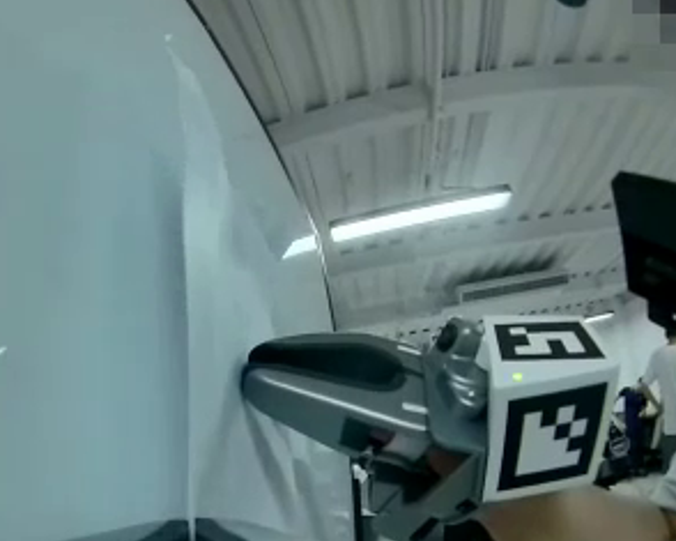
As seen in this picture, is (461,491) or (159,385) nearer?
(159,385)

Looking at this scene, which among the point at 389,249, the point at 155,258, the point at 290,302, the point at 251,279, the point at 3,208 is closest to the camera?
the point at 3,208

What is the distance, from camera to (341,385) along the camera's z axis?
190mm

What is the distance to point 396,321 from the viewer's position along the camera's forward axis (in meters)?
4.66

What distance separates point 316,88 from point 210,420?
200.2 cm

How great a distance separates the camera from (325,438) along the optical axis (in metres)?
0.18

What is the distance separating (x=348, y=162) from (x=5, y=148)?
2.44 meters

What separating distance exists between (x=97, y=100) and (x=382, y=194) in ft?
8.98

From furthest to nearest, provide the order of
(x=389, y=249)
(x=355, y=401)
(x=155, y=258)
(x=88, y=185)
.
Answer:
1. (x=389, y=249)
2. (x=355, y=401)
3. (x=155, y=258)
4. (x=88, y=185)

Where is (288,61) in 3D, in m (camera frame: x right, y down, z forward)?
(-0.171, -1.025, 1.679)

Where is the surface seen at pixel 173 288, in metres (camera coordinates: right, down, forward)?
(-0.075, 0.006, 0.150)

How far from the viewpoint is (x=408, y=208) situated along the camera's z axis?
2306mm

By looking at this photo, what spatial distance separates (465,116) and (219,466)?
8.164 feet

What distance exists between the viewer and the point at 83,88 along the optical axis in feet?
0.40

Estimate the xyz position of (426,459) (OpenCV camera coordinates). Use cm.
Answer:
(5.4, 9.7, 17.9)

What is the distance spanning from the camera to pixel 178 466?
114 millimetres

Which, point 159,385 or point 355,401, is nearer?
point 159,385

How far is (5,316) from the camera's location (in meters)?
0.06

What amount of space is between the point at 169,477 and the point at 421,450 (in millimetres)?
132

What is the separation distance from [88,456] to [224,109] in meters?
0.36

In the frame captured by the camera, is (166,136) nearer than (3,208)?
No

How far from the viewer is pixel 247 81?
1.71 meters

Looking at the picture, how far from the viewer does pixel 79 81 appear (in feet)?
0.39
